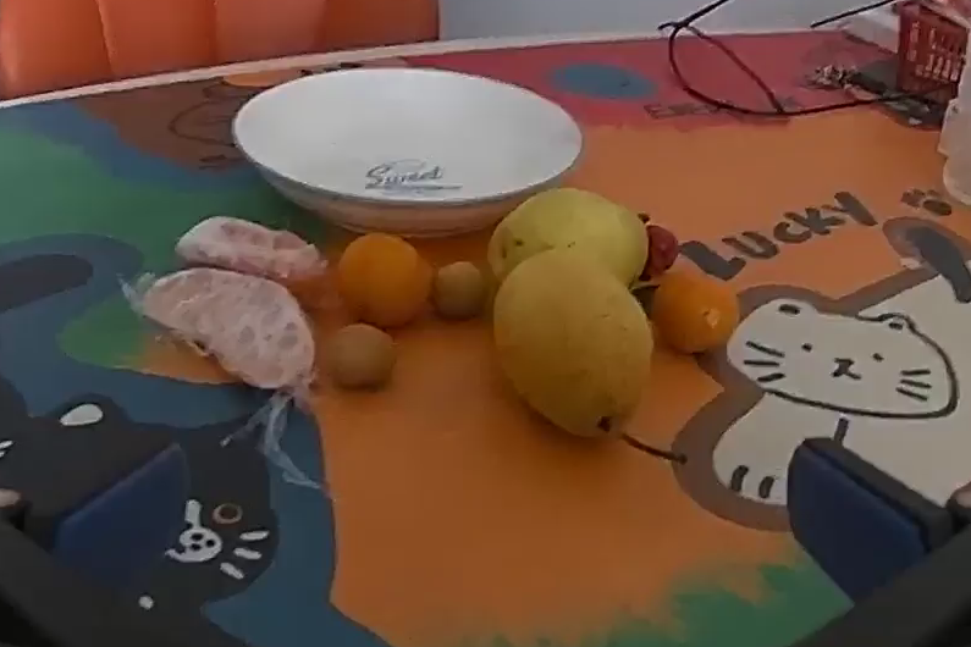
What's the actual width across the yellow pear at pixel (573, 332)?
2.8 inches.

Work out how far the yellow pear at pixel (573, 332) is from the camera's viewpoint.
13.3 inches.

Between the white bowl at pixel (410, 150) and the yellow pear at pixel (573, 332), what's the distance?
10.4 inches.

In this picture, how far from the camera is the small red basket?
32.2 inches.

